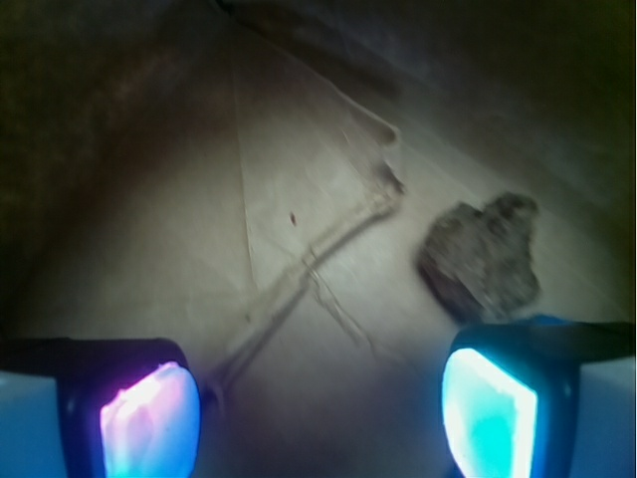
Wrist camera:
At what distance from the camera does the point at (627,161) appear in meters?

Somewhere near 0.087 metres.

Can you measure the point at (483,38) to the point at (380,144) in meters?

About 0.042 metres, straight-line.

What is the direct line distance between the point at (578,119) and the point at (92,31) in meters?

I get 0.151 metres.

